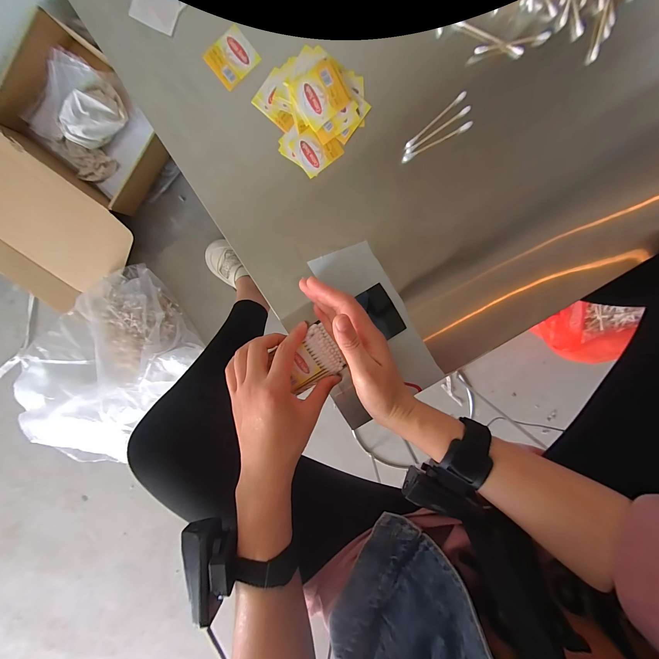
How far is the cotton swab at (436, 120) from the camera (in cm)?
28.1
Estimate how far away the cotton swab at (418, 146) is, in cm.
28.4
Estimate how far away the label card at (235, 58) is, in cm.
27.1
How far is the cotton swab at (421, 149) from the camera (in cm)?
28.6
